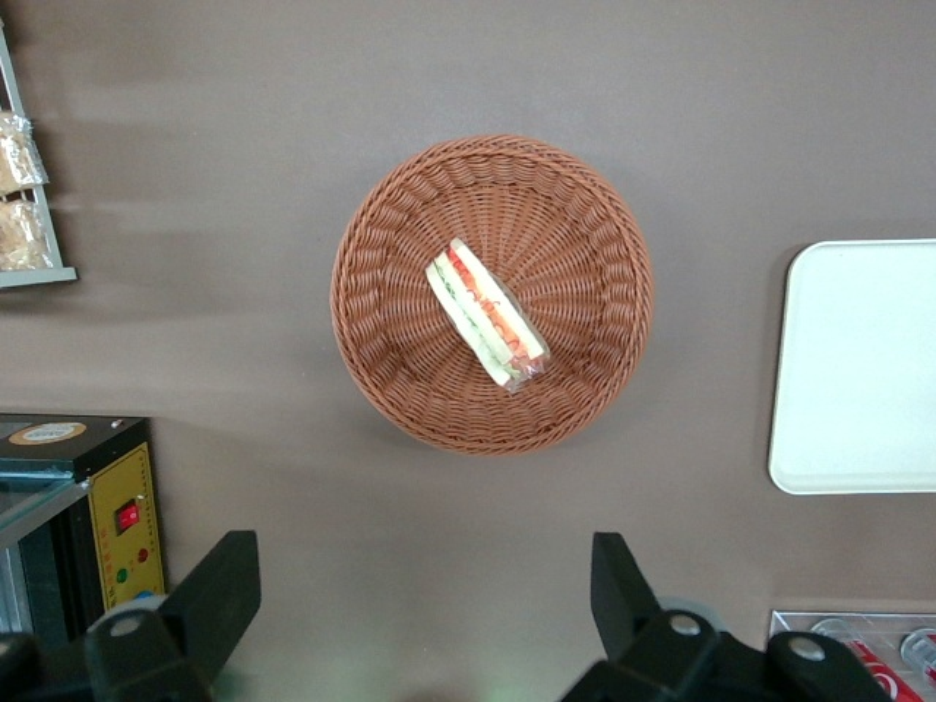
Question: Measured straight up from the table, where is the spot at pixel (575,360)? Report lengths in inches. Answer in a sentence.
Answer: Its height is 0.7 inches.

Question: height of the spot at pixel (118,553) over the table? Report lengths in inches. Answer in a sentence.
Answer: It's 3.3 inches up.

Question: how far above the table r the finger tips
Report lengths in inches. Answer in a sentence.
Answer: I'd estimate 16.6 inches.

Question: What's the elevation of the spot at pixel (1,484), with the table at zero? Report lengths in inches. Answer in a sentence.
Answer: Its height is 4.9 inches.

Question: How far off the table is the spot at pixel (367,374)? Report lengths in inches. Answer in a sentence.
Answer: It's 1.8 inches up.

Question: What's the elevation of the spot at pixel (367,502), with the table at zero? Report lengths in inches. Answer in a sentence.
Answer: Its height is 0.0 inches.

